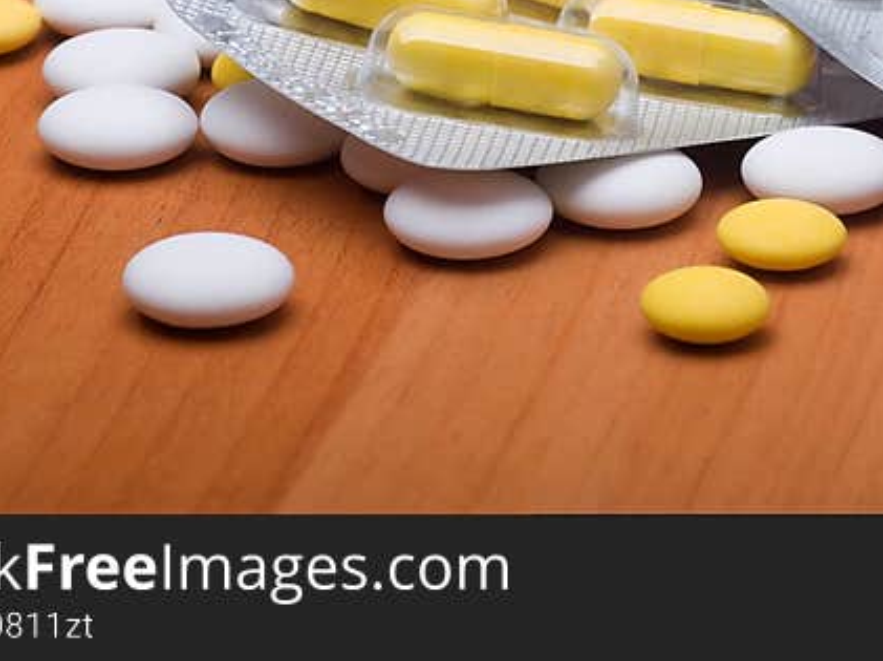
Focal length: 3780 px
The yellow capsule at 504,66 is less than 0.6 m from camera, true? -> Yes
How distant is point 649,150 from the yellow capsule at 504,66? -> Just about 0.015 m.
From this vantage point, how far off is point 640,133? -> Roughly 0.330 m from the viewpoint.
